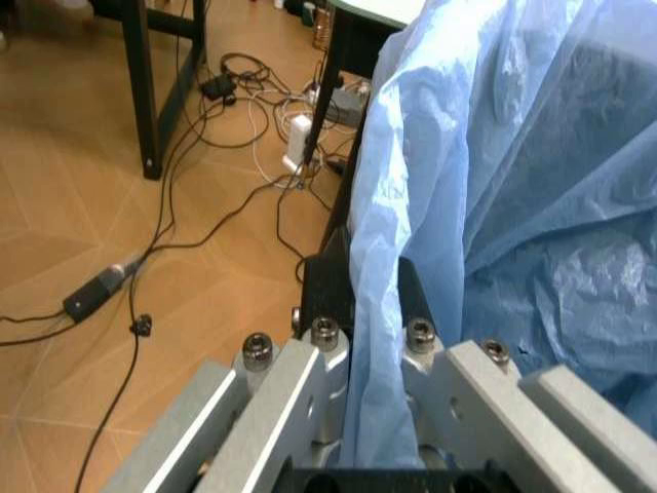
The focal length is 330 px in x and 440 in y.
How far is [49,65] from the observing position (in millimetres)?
1381

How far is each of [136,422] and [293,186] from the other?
80.9 cm

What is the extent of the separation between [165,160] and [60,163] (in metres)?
0.330

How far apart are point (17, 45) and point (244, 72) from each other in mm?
942

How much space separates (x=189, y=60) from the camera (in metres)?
1.503

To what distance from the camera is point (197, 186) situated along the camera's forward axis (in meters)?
1.207

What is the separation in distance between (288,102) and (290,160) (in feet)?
1.309

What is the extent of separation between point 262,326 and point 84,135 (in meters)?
0.894

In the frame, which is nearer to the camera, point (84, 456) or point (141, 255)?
point (84, 456)

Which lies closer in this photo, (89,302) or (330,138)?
(89,302)

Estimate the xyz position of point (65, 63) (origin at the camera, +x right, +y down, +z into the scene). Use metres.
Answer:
(-1.135, -0.598, 1.410)

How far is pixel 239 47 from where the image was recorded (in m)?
1.851

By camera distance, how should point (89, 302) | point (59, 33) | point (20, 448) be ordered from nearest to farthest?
1. point (20, 448)
2. point (89, 302)
3. point (59, 33)

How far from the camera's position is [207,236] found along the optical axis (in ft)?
3.599

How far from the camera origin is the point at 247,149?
1.384 meters

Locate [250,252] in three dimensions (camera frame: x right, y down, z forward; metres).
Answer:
(-0.258, 0.010, 1.104)

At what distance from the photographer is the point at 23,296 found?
0.855 meters

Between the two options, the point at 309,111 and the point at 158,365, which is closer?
the point at 158,365

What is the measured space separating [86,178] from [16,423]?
625mm

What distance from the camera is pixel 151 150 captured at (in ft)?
3.605

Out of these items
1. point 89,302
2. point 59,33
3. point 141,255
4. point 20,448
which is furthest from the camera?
point 59,33

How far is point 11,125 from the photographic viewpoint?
1.157 metres

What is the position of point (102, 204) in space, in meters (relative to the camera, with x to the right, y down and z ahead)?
(-0.735, -0.106, 1.064)
